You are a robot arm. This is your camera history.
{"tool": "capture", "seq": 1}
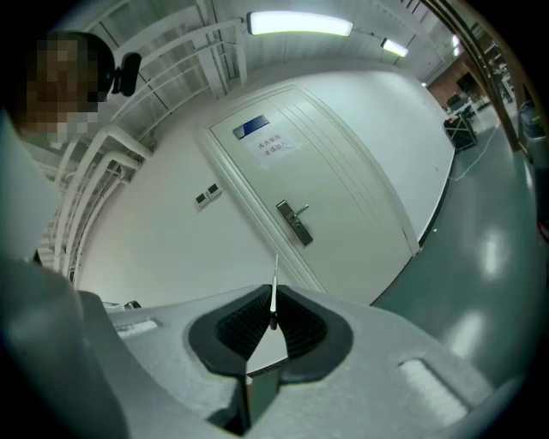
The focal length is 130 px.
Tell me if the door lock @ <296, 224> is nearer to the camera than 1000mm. yes
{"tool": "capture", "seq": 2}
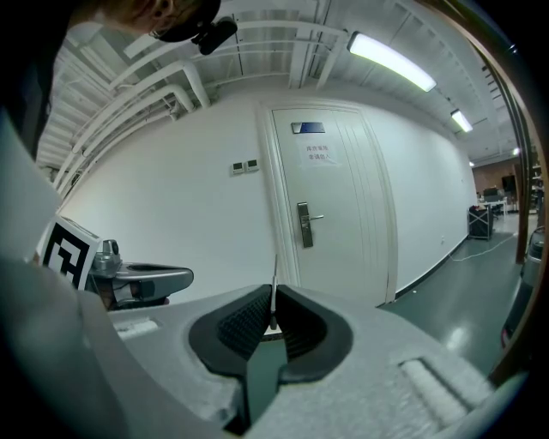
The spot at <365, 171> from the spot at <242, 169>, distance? The distance is about 1015mm.
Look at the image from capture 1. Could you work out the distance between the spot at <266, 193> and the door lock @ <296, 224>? About 281mm, straight-line.
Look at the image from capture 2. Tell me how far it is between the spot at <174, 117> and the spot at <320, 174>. About 1490mm, straight-line.
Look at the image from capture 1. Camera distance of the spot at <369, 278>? I'd say 833mm.
